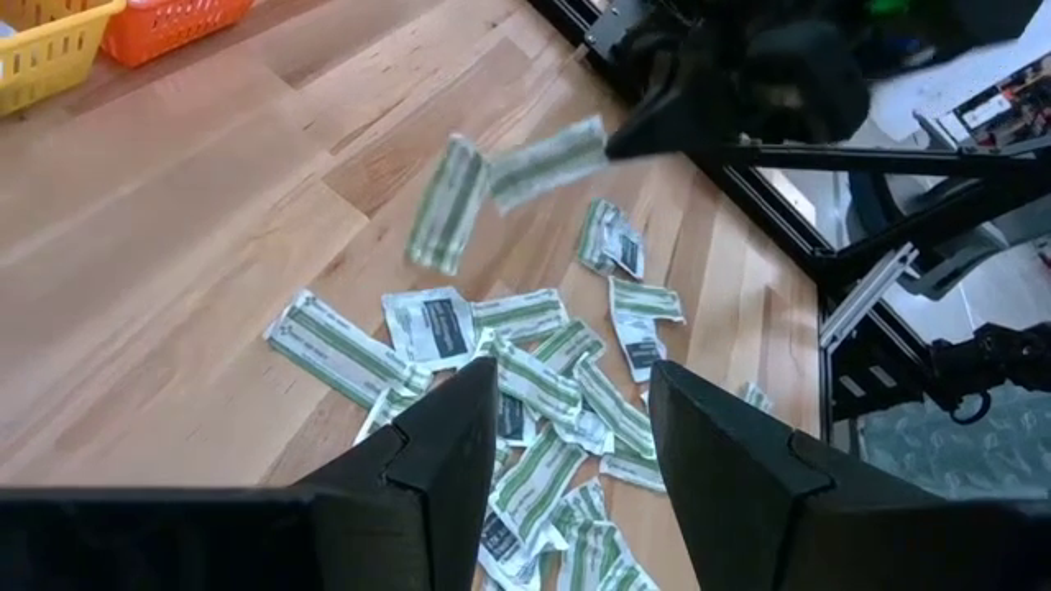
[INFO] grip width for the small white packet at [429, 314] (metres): 0.05
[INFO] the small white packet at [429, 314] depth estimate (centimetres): 33
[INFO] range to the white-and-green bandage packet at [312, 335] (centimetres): 28
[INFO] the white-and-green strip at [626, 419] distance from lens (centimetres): 38
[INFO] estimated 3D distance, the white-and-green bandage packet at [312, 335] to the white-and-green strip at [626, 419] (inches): 9
